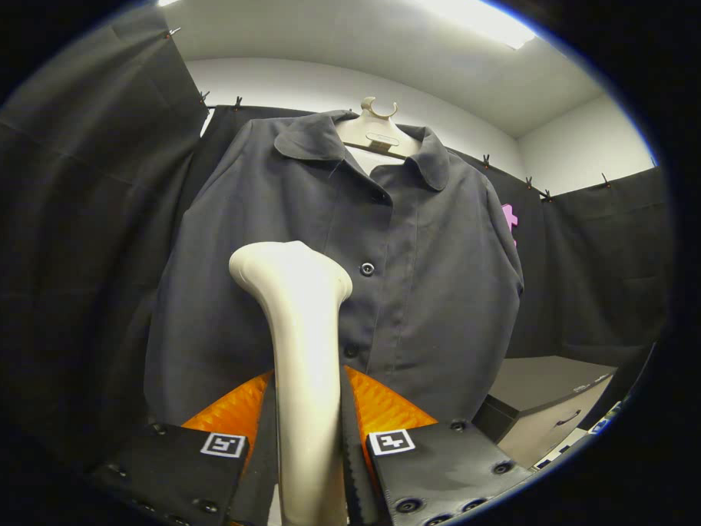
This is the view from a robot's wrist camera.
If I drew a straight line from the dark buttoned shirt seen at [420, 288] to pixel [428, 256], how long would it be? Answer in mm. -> about 48 mm
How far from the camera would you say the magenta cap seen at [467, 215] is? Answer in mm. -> no magenta cap in view
